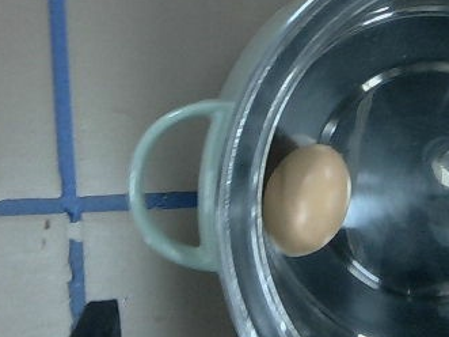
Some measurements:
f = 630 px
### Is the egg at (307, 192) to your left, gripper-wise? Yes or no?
no

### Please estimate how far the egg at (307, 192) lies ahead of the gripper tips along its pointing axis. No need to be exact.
0.15 m

